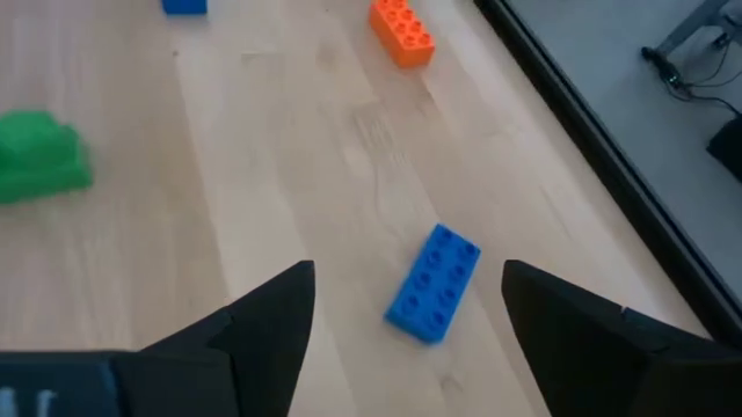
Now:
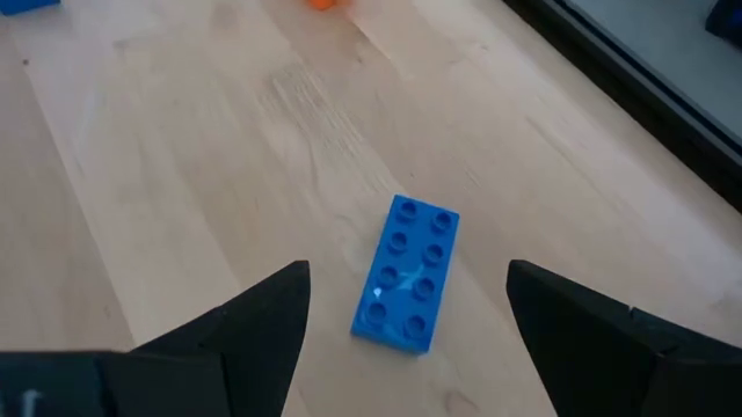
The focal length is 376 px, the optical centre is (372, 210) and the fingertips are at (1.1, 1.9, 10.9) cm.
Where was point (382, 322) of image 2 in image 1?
[413, 311]
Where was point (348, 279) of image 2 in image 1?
[389, 276]
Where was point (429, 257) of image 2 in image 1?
[454, 274]
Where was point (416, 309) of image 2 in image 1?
[439, 308]
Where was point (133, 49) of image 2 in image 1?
[256, 64]
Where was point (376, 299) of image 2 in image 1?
[413, 293]
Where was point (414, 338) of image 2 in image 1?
[434, 328]
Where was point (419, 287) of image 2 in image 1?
[443, 293]
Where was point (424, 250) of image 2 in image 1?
[451, 268]
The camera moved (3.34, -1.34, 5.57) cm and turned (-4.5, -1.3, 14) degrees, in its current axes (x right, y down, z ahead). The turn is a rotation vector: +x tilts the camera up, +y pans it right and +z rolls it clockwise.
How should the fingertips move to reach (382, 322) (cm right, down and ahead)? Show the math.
In image 1: (413, 311)
Lens distortion: small
Corrected for the turn = (413, 311) rotated by (4.5, 1.3, -14) degrees = (440, 267)
Disparity in x = 440 - 382 = 58 px
Pixels from centre = 440 - 372 = 68 px
Depth = (focal length * move right - pixels from centre * move ahead) / disparity = (376 * 3.34 - 68 * 5.57) / 58 = (1255.84 - 378.76) / 58 = 877.08 / 58 = 15.1 cm
Right of the camera = (x - centre x) * depth / focal length = (382 - 372) * 15.1 / 376 = 0.4 cm
Down from the camera = (y - centre y) * depth / focal length = (322 - 210) * 15.1 / 376 = 4.5 cm
From the fingertips = (right, down, depth) - fingertips = (0.4, 4.5, 15.1) - (1.1, 1.9, 10.9) = (-0.7, 2.6, 4.2) cm
Between the fingers? no
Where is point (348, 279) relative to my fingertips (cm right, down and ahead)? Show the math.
In image 1: (389, 276)
Lens distortion: small
Corrected for the turn = (389, 276) rotated by (4.5, 1.3, -14) degrees = (409, 239)
Disparity in x = 409 - 348 = 61 px
Pixels from centre = 409 - 372 = 37 px
Depth = (focal length * move right - pixels from centre * move ahead) / disparity = (376 * 3.34 - 37 * 5.57) / 61 = (1255.84 - 206.09) / 61 = 1049.75 / 61 = 17.2 cm
Right of the camera = (x - centre x) * depth / focal length = (348 - 372) * 17.2 / 376 = -1.1 cm
Down from the camera = (y - centre y) * depth / focal length = (279 - 210) * 17.2 / 376 = 3.2 cm
From the fingertips = (right, down, depth) - fingertips = (-1.1, 3.2, 17.2) - (1.1, 1.9, 10.9) = (-2.2, 1.3, 6.3) cm
Between the fingers? no
